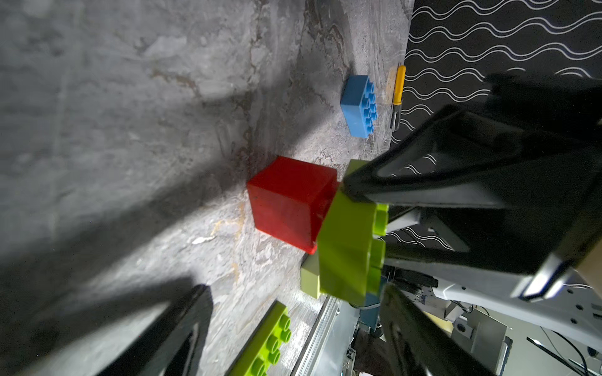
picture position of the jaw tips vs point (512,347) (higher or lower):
higher
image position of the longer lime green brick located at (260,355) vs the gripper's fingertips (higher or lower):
lower
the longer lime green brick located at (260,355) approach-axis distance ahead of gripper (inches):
0.6
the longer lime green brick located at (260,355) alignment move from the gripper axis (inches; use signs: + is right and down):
(-1.0, +3.2)
